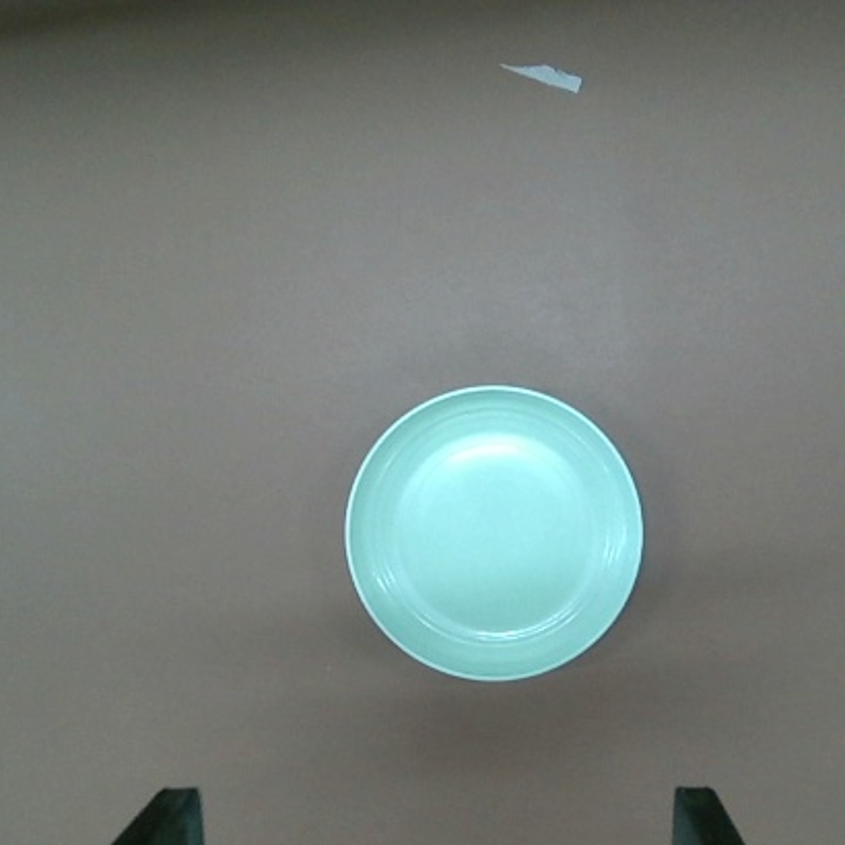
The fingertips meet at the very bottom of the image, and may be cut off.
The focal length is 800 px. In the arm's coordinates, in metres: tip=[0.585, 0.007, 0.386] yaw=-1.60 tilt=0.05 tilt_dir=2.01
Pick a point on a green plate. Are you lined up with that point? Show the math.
Green plate: at (495, 530)
Going straight down, the gripper lands at: (501, 532)
Offset right in the picture ≈ -0.004 m
Offset up in the picture ≈ 0.002 m
Picture right, in the arm's axes = (cos(yaw), sin(yaw)) = (cos(-1.60), sin(-1.60)) = (-0.029, -1.000)
Picture up, in the arm's axes = (-sin(yaw), cos(yaw)) = (1.000, -0.029)
Move = offset right × picture right + offset up × picture up = -0.004 × (-0.029, -1.000) + 0.002 × (1.000, -0.029) = (0.002, 0.004) m
Target = tip + move = (0.585, 0.007) + (0.002, 0.004) = (0.587, 0.011) m
Length of the move = √(0.002² + 0.004²) = 0.004 m
Lined up (within 0.02 m)? 0.004 < 0.02, so yes
